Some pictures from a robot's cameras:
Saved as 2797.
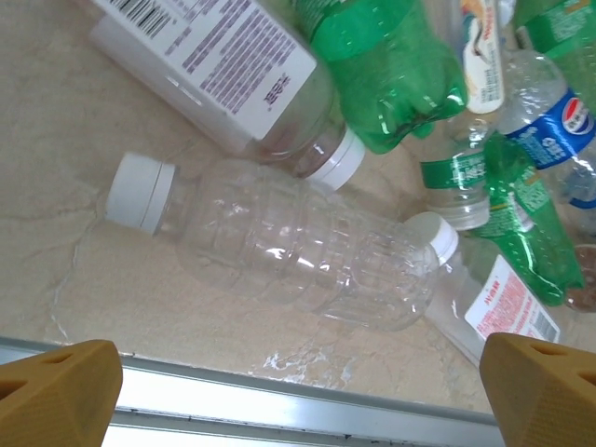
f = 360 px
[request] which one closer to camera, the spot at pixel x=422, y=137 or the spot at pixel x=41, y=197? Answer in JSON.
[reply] {"result": "spot at pixel x=41, y=197"}
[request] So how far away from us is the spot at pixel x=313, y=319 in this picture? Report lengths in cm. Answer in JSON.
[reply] {"result_cm": 22.7}
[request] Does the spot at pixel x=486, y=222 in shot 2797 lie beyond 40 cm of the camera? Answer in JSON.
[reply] {"result": false}
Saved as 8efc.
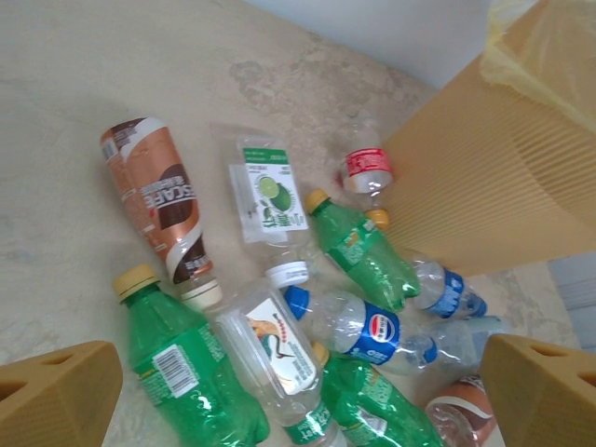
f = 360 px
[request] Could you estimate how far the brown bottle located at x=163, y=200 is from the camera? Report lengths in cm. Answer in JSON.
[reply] {"result_cm": 28.5}
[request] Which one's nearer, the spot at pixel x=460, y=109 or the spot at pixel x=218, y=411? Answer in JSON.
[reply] {"result": "spot at pixel x=218, y=411"}
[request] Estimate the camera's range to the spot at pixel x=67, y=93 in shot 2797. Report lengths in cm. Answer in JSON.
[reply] {"result_cm": 16.9}
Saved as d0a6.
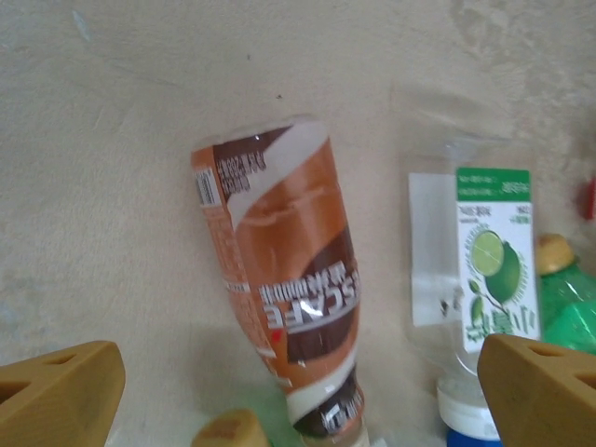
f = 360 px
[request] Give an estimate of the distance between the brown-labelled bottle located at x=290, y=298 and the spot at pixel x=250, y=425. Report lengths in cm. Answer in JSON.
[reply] {"result_cm": 5.9}
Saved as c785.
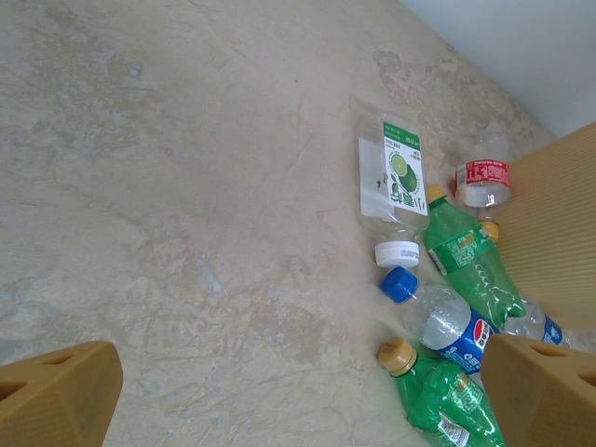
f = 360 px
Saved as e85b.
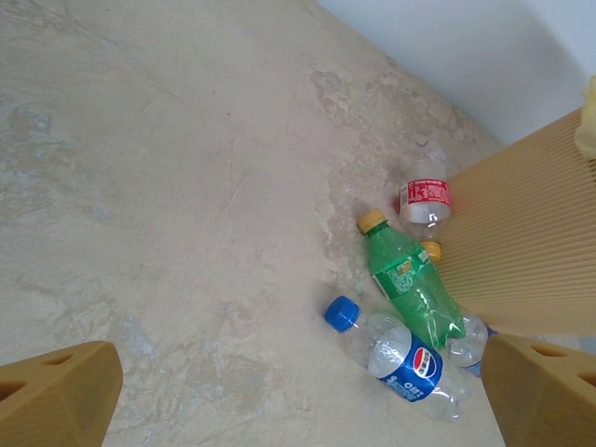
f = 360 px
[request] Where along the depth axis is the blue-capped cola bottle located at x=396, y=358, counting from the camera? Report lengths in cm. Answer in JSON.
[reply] {"result_cm": 32.7}
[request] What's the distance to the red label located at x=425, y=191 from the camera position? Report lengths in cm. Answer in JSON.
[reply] {"result_cm": 43.5}
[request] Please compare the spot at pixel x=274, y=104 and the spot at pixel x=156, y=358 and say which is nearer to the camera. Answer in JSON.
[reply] {"result": "spot at pixel x=156, y=358"}
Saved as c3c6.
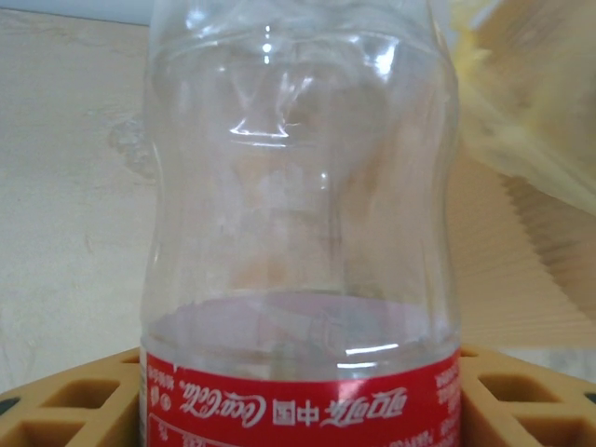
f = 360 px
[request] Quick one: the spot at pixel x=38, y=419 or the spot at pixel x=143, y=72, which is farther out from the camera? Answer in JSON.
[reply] {"result": "spot at pixel x=143, y=72"}
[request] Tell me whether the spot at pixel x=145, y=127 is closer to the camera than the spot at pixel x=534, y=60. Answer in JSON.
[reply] {"result": false}
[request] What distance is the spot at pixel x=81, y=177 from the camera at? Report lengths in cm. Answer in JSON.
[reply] {"result_cm": 30.7}
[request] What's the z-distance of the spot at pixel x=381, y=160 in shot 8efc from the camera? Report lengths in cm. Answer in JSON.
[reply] {"result_cm": 44.4}
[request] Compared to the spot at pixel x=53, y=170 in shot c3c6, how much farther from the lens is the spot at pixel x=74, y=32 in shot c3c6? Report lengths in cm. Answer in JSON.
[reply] {"result_cm": 5.7}
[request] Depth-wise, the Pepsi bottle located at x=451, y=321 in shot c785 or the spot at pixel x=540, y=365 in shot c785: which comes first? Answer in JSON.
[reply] {"result": "spot at pixel x=540, y=365 in shot c785"}
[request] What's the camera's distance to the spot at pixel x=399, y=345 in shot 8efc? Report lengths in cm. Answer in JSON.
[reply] {"result_cm": 34.9}
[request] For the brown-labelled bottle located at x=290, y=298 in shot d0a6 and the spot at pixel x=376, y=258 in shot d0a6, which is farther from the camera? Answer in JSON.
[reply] {"result": "spot at pixel x=376, y=258 in shot d0a6"}
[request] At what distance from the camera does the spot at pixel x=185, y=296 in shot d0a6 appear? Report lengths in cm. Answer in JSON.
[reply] {"result_cm": 17.4}
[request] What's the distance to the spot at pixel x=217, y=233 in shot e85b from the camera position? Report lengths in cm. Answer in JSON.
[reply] {"result_cm": 31.7}
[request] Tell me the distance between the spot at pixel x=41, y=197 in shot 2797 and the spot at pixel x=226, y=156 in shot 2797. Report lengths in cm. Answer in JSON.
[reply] {"result_cm": 9.1}
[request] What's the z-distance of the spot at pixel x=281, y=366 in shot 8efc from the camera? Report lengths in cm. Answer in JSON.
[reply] {"result_cm": 27.6}
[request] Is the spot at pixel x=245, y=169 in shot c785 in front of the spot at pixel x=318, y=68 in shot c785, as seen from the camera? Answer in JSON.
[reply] {"result": true}
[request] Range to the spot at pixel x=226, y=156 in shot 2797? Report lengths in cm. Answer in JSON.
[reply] {"result_cm": 20.3}
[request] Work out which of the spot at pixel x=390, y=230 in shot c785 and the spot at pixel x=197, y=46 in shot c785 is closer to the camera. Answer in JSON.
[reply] {"result": "spot at pixel x=197, y=46 in shot c785"}
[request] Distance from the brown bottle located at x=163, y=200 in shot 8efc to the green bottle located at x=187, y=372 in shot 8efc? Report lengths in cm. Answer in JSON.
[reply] {"result_cm": 12.9}
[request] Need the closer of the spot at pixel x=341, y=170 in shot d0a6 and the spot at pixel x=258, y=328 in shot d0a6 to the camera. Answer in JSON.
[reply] {"result": "spot at pixel x=258, y=328 in shot d0a6"}
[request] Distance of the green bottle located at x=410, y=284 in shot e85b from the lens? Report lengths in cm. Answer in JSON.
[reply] {"result_cm": 37.6}
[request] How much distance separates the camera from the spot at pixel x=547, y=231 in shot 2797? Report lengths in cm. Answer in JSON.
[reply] {"result_cm": 27.0}
